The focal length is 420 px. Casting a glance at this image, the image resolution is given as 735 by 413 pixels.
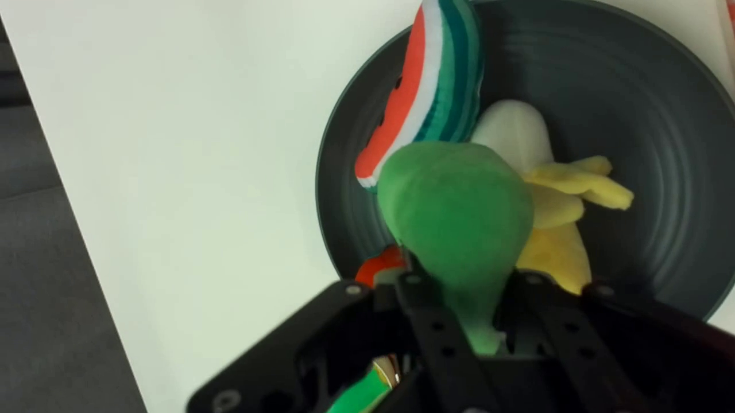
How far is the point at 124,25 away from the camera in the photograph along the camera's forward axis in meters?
0.369

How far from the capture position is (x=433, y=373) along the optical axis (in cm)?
8.2

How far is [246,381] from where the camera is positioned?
0.285ft

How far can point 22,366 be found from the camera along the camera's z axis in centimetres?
98.5

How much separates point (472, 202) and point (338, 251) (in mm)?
202

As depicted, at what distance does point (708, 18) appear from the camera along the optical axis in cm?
21.8

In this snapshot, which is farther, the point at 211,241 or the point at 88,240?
the point at 88,240

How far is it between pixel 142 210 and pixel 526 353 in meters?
0.435

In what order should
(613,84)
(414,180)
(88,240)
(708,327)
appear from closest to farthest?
1. (708,327)
2. (414,180)
3. (613,84)
4. (88,240)

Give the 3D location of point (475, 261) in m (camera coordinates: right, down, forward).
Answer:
(0.034, 0.017, 0.136)

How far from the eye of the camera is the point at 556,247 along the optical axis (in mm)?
210

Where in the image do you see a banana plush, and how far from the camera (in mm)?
(554, 249), 210 mm

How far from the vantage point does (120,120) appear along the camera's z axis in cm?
40.9

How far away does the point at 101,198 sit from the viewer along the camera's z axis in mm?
461

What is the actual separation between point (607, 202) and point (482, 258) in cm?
11.3

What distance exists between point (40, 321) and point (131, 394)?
0.401 meters

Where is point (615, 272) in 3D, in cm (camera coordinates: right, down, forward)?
(15.8, 4.1, 27.1)

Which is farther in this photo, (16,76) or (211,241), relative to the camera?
(16,76)
